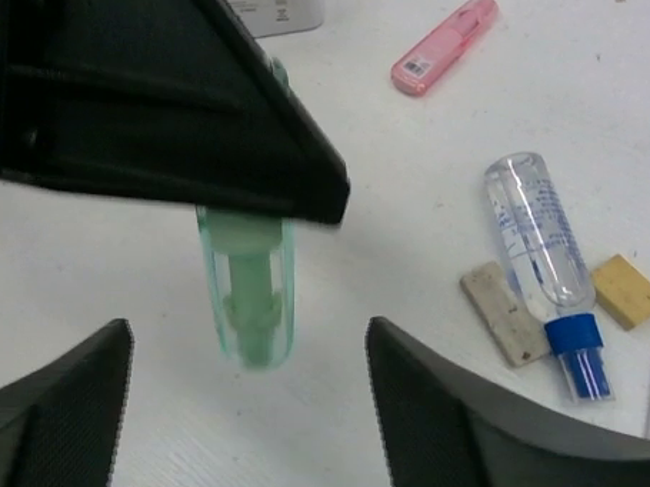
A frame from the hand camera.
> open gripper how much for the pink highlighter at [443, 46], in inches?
~1 in
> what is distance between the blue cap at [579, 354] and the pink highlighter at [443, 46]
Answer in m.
~0.21 m
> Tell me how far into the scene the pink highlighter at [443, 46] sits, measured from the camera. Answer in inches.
~14 in
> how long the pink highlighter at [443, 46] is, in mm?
~88 mm
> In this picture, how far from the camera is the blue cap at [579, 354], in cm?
~26 cm
